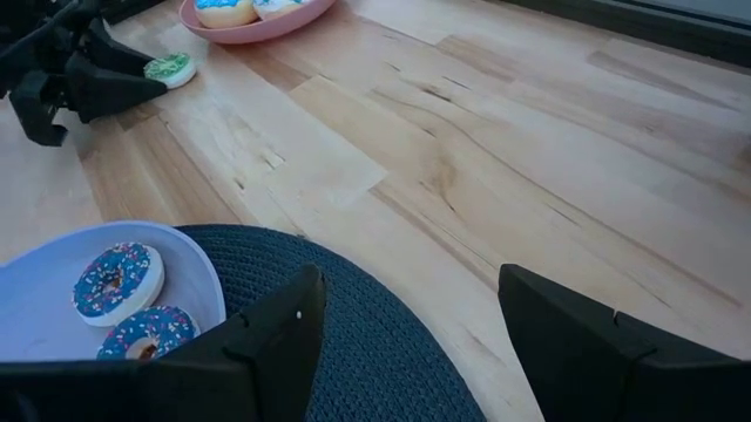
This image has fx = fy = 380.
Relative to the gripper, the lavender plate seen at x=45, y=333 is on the left.
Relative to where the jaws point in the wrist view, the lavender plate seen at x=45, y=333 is 3.3 in down.
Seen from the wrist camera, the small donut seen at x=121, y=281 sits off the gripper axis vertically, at 2.1 in down.
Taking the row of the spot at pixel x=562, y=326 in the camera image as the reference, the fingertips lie above it.
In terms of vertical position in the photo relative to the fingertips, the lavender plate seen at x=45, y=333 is further down.
